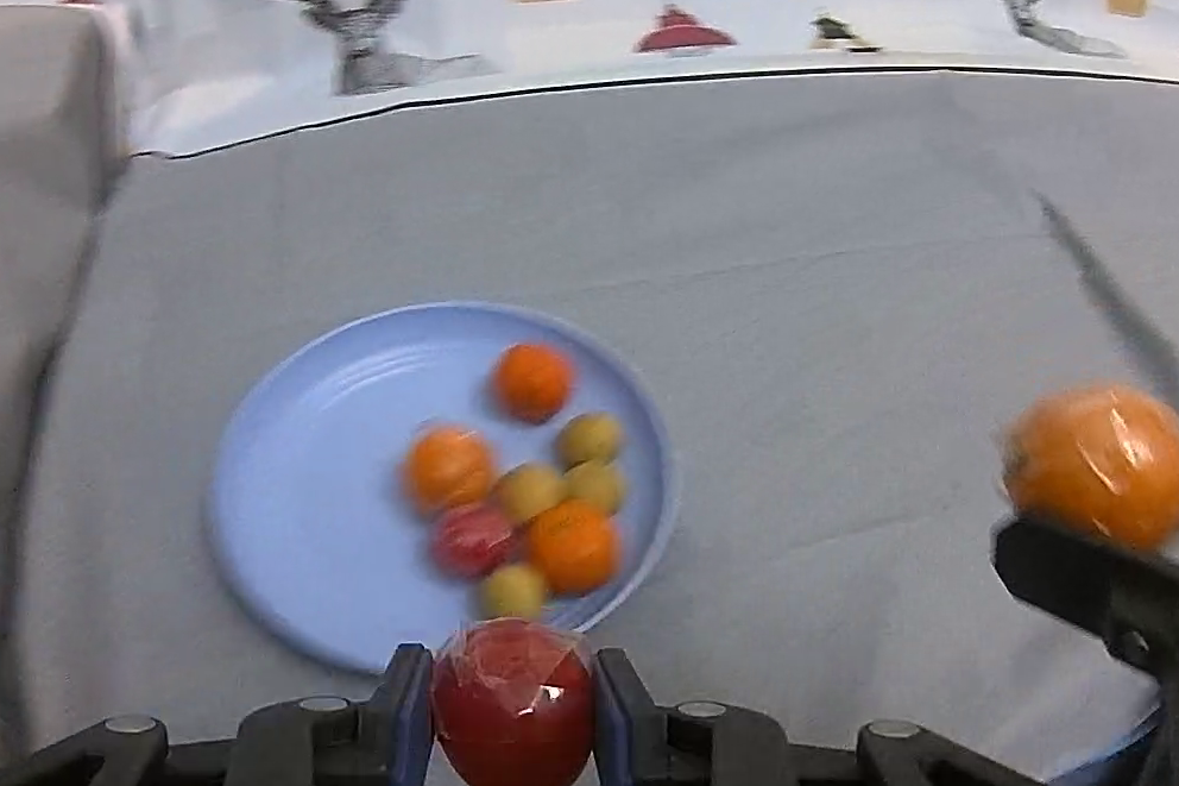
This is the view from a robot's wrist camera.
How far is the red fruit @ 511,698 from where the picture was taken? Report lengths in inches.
Looking through the camera, the red fruit @ 511,698 is about 5.1 in away.

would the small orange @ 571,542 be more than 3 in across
No

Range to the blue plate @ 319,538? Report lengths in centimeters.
The estimated depth of the blue plate @ 319,538 from the camera is 37.6 cm.

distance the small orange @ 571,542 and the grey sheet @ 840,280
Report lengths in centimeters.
A straight line from the small orange @ 571,542 to the grey sheet @ 840,280 would be 24.9 cm long.

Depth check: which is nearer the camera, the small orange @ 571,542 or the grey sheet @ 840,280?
In this photo, of the small orange @ 571,542 and the grey sheet @ 840,280, the one closer to the camera is the small orange.

